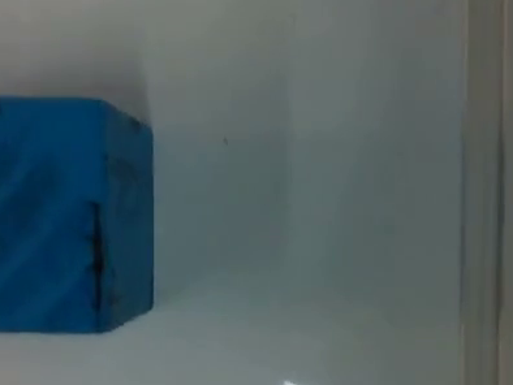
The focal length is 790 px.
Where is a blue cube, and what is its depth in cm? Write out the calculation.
Location: (4, 211)
Edge pixels: (13, 96), (13, 332)
Size in pixels = 332 − 96 = 236 px
True size ≈ 4.9 cm
Distance from the camera = focal length × true size ÷ size in pixels = 790 × 4.9 ÷ 236 = 16.4 cm
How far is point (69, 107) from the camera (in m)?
0.17
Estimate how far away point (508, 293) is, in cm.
21.5
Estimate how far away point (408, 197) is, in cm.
21.2
